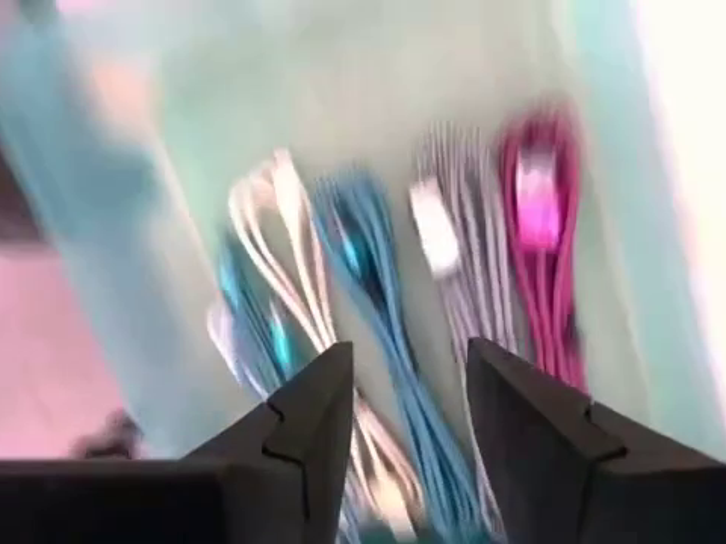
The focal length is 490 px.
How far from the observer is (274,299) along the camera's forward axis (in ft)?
0.72

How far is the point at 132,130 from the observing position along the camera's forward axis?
222mm

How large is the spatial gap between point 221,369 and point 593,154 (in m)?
0.19

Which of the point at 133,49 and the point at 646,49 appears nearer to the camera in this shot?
the point at 646,49

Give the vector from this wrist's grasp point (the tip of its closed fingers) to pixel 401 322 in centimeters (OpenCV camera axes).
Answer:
(0.6, 0.2, 9.8)

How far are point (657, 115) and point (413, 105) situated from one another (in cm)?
8.4

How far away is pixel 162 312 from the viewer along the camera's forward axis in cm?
24.9

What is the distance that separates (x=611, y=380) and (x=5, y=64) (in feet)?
1.00

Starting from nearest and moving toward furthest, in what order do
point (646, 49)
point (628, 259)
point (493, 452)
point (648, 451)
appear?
point (648, 451), point (493, 452), point (646, 49), point (628, 259)

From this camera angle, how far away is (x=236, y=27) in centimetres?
19.6

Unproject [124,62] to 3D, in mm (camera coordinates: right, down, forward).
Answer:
(-104, -91, 213)

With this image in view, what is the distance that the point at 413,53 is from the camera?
0.593 feet

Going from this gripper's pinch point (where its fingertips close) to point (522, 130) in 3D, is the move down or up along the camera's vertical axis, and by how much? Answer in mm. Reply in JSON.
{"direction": "up", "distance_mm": 70}

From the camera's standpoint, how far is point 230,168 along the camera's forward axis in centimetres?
21.4

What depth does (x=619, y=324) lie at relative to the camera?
189 mm

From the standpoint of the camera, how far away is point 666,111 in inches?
6.46

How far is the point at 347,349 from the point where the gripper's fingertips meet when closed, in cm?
1.6

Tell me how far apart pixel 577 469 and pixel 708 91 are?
6.11 inches

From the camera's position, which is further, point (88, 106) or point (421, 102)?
point (88, 106)

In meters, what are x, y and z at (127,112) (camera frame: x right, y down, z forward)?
(-0.106, -0.072, 0.220)

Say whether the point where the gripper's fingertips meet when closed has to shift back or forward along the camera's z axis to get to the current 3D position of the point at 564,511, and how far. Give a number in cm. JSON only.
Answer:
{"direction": "back", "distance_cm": 4.4}

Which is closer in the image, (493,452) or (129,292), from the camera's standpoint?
(493,452)

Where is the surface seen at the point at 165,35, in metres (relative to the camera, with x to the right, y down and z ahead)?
(-0.083, -0.099, 0.204)

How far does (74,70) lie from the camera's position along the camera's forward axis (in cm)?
22.0

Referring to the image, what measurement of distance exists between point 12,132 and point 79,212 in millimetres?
51

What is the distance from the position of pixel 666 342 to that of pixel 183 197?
212mm

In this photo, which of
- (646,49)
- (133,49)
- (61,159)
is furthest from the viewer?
(61,159)
